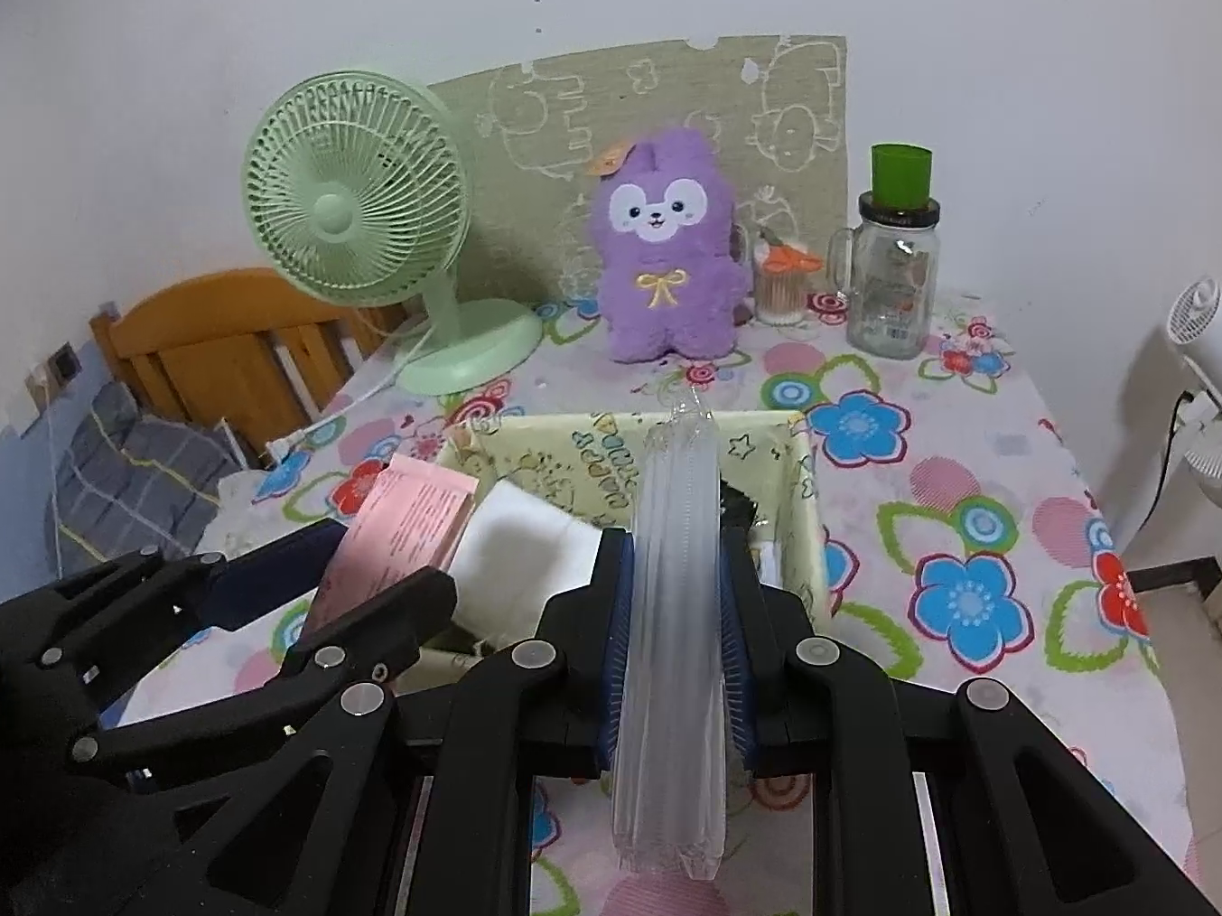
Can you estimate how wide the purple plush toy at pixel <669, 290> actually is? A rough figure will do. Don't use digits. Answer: Twelve centimetres.
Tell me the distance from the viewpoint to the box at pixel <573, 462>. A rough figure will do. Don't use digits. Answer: Thirty-one centimetres.
